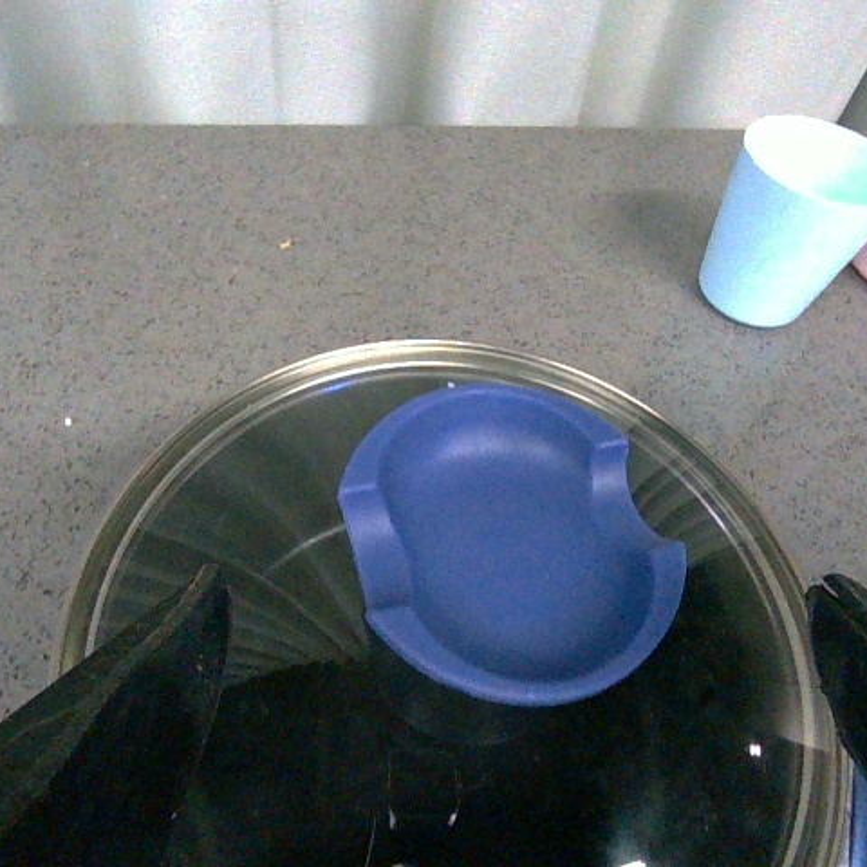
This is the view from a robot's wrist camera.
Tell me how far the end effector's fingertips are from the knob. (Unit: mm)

24 mm.

